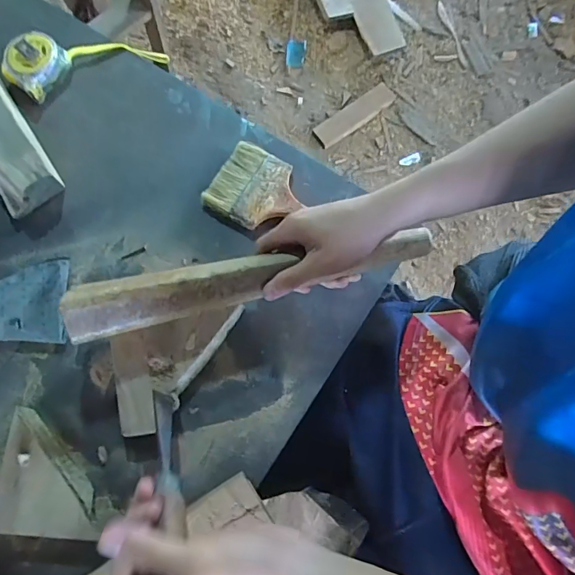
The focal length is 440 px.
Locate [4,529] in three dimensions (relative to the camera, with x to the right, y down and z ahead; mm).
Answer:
(-263, 224, 386)

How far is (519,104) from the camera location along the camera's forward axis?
4.972 feet

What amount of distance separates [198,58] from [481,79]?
963 mm

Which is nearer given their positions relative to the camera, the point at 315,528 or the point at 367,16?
the point at 315,528

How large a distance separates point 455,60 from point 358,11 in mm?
371

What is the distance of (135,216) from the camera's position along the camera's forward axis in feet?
1.648

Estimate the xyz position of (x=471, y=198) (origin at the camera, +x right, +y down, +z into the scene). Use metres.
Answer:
(0.160, -0.077, 0.392)

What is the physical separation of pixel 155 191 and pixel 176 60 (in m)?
1.225

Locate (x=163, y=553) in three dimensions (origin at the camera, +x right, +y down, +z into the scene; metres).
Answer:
(-0.074, 0.159, 0.250)

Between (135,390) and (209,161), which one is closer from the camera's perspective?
(135,390)

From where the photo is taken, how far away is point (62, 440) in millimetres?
430

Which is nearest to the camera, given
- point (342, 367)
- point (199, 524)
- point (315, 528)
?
point (199, 524)

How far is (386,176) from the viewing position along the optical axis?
1.407 m

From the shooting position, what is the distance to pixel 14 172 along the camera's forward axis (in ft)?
1.553

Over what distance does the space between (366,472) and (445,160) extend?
318mm

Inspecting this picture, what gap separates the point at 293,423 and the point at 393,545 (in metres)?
0.148

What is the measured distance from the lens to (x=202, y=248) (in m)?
0.499

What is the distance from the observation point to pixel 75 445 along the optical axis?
0.431 meters

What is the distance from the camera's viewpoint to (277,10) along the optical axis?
1618mm

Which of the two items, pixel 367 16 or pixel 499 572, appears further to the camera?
pixel 367 16

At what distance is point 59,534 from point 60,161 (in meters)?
0.406

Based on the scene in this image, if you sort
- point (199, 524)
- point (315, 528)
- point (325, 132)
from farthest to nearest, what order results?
1. point (325, 132)
2. point (315, 528)
3. point (199, 524)

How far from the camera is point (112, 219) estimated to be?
50.1 centimetres
